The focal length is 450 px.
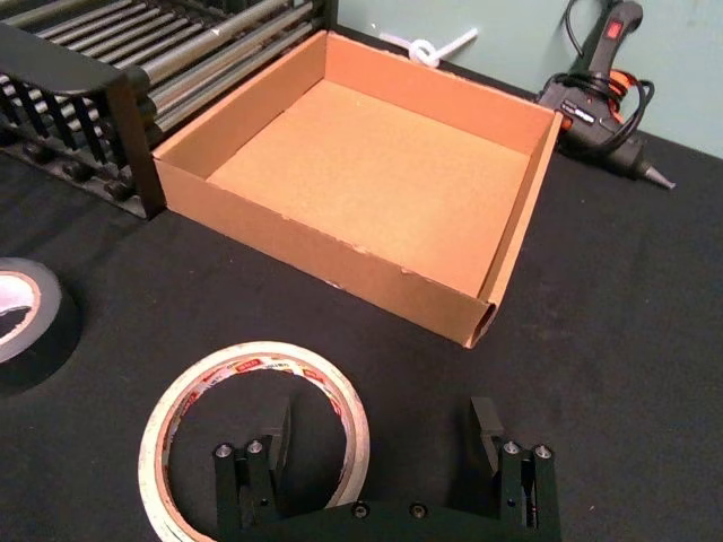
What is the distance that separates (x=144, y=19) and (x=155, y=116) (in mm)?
235

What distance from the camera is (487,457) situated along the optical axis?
0.15m

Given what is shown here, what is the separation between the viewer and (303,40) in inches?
13.55

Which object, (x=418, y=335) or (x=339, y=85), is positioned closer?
(x=418, y=335)

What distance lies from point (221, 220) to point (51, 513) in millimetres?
154

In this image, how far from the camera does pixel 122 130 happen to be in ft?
0.70

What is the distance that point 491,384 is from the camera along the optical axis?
22.0 cm

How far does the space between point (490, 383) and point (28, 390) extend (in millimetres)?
210

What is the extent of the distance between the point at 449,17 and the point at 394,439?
0.38 meters

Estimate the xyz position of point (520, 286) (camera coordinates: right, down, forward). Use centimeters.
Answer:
(9.2, 0.5, 26.3)

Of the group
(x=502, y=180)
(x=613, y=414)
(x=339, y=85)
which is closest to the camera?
(x=613, y=414)

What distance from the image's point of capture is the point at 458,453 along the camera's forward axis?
0.20m

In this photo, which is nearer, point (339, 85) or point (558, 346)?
point (558, 346)

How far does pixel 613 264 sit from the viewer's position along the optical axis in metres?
0.28

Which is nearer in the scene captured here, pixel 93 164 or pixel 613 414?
pixel 613 414

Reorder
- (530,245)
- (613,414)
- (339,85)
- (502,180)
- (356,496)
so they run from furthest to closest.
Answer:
(339,85)
(502,180)
(530,245)
(613,414)
(356,496)

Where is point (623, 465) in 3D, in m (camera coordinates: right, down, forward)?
(0.118, 0.086, 0.202)

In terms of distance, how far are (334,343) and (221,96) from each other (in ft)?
0.59

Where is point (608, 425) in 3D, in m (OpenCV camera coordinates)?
(0.118, 0.071, 0.213)

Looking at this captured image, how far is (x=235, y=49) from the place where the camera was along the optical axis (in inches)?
10.87

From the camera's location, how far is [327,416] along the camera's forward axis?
0.20 meters

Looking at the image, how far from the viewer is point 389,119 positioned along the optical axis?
0.36 m

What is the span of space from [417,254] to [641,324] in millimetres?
136
